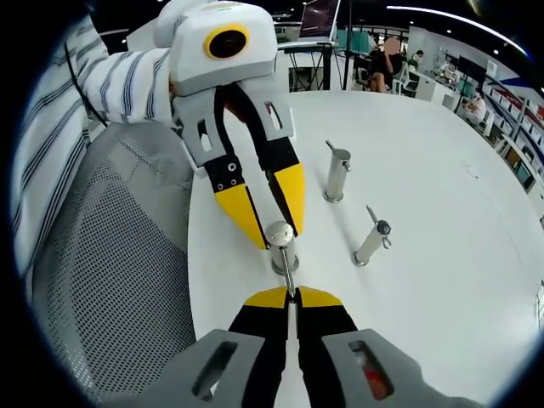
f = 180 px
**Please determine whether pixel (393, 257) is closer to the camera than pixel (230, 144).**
No.

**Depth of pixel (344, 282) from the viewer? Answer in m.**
0.15 m.

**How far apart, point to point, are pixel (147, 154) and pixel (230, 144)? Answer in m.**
0.19 m.

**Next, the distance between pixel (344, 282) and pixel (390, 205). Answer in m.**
0.12 m.

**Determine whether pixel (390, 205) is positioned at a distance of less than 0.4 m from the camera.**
Yes.

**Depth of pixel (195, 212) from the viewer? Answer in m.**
0.22 m.

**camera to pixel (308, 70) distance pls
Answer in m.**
1.88 m.

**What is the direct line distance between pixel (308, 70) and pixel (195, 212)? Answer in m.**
2.51 m.

